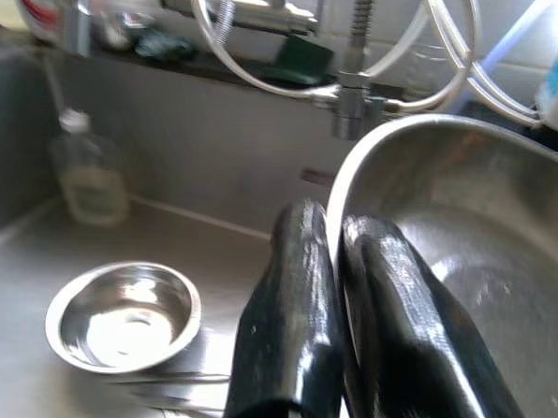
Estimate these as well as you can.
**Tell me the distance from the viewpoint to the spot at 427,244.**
15.9 centimetres

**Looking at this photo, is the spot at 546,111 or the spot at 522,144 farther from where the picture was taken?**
The spot at 546,111

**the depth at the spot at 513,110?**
34.8 centimetres

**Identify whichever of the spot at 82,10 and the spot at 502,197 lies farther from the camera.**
The spot at 82,10

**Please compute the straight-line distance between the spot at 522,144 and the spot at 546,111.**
19.4 centimetres

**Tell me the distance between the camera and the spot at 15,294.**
45.9 centimetres

